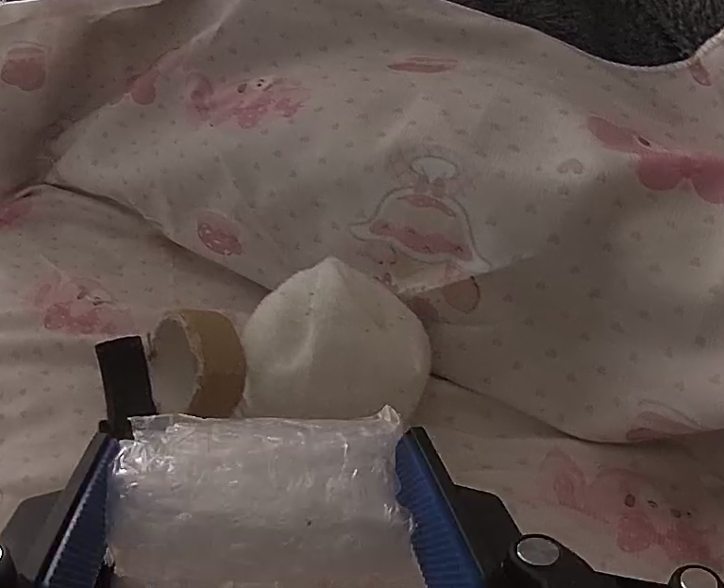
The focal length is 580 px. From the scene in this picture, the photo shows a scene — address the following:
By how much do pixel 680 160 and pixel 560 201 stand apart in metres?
0.048

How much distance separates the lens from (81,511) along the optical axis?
0.277ft

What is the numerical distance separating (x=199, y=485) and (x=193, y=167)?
0.623 ft

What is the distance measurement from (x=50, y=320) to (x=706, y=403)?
11.29 inches

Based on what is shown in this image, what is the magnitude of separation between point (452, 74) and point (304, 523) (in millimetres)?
197

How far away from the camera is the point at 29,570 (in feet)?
0.219

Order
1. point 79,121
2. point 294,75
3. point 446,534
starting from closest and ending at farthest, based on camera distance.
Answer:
1. point 446,534
2. point 294,75
3. point 79,121

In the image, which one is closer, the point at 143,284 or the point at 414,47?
the point at 414,47

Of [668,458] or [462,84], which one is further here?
[462,84]

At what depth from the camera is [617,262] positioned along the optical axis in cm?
18.2

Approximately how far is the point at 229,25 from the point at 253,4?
17 millimetres

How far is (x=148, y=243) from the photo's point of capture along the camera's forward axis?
12.42 inches

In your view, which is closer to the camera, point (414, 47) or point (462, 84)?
point (462, 84)

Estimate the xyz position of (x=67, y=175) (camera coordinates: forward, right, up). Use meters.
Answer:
(0.330, -0.186, 0.077)

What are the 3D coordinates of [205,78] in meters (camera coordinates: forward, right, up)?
(0.280, -0.079, 0.113)

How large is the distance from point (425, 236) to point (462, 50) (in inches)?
4.20

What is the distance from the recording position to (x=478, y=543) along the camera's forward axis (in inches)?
3.29

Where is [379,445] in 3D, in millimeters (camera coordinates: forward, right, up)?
(116, 4, -31)

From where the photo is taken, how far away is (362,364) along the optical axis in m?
0.187

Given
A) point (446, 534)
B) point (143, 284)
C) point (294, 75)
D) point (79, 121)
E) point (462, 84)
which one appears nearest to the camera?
point (446, 534)

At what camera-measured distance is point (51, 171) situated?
344 mm

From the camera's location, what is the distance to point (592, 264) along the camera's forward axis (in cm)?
18.6

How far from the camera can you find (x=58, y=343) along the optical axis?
246mm
